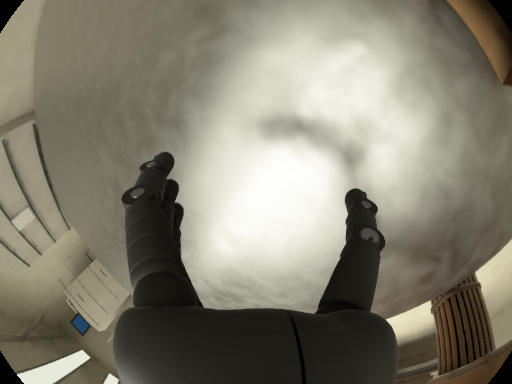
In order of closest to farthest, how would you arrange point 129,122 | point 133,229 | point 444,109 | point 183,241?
point 133,229
point 444,109
point 129,122
point 183,241

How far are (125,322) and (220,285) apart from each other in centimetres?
45.6

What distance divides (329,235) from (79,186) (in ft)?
3.387

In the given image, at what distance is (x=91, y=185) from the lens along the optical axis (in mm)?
488

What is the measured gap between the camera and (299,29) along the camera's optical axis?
4.92 inches

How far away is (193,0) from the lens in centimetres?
12.7

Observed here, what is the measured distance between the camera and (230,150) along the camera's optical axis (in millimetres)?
221

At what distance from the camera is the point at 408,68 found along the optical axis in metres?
0.103

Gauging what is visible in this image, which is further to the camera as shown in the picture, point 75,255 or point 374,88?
point 75,255

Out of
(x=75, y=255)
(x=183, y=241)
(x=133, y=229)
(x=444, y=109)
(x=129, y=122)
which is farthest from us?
(x=75, y=255)

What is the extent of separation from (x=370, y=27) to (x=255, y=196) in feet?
0.808

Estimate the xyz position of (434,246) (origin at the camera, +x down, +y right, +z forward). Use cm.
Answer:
(8.4, 27.4, 17.3)

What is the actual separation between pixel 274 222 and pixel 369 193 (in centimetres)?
13.4

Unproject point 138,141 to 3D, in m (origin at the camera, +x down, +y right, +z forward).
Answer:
(-0.092, -0.215, 0.275)

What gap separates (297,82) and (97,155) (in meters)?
0.532

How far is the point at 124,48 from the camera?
0.611 feet

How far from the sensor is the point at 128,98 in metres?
0.236

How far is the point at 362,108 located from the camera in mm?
145

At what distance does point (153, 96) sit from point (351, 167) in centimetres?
28.8

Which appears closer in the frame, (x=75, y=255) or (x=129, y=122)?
(x=129, y=122)

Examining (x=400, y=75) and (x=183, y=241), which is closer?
(x=400, y=75)

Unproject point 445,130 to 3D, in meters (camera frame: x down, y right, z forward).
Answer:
(-0.067, 0.207, 0.111)

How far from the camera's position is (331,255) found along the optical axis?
248 mm
